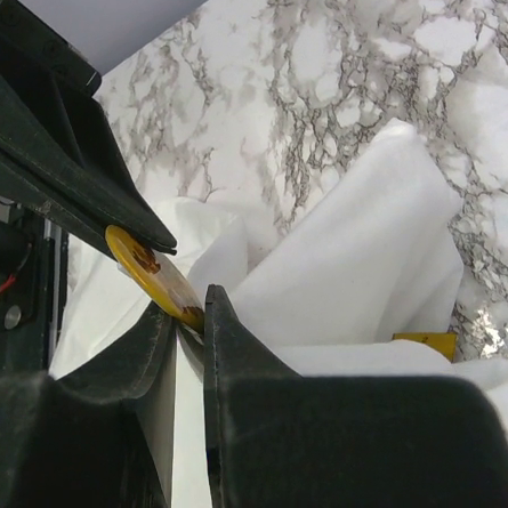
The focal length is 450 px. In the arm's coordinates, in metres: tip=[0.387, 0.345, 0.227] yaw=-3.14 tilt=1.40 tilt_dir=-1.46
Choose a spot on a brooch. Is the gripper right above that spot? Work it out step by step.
Brooch: pixel (146, 268)
Where the gripper would land: (361, 386)
Error right in the image ≈ -0.001 m
Error up in the image ≈ 0.000 m
Image right, in the arm's axes = (cos(yaw), sin(yaw)) = (cos(-3.14), sin(-3.14)) = (-1.000, -0.002)
Image up, in the arm's axes = (-sin(yaw), cos(yaw)) = (0.002, -1.000)
Move = error right × image right + error up × image up = -0.001 × (-1.000, -0.002) + 0.000 × (0.002, -1.000) = (0.001, 0.000) m
Target = tip + move = (0.387, 0.345) + (0.001, 0.000) = (0.388, 0.345) m
Distance to move = √(0.001² + 0.000²) = 0.001 m
Lined up (within 0.02 m)? 0.001 < 0.02, so yes
